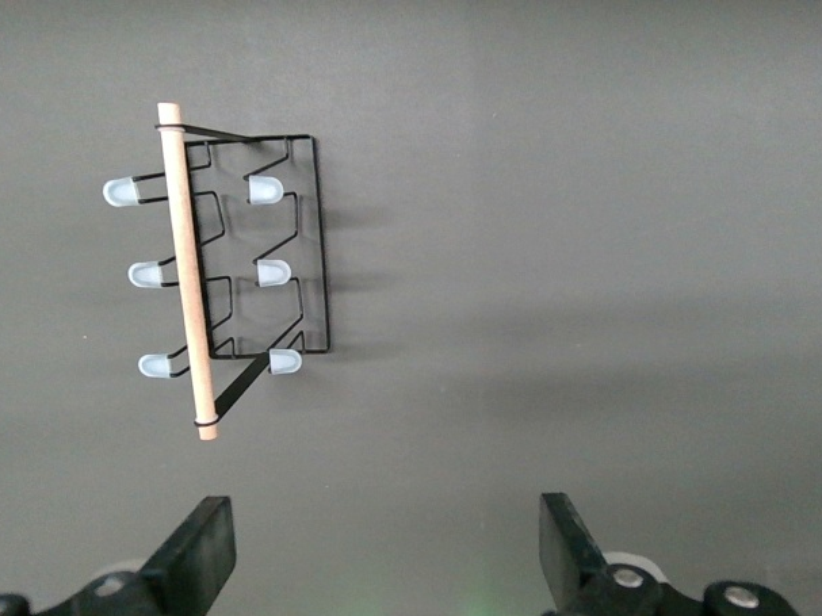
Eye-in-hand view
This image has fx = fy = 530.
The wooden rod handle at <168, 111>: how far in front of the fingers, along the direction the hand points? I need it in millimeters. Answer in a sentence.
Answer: Measured along the approach axis, the fingertips are short of the wooden rod handle at <168, 111> by 207 mm.
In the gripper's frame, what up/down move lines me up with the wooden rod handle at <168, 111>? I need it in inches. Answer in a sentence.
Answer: The up/down offset of the wooden rod handle at <168, 111> from the tool axis, in the tool frame, is 7.6 in up.
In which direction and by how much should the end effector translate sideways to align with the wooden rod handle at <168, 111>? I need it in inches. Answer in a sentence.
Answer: Seen from the wrist camera, the wooden rod handle at <168, 111> is offset from the fingertips by 6.4 in left.
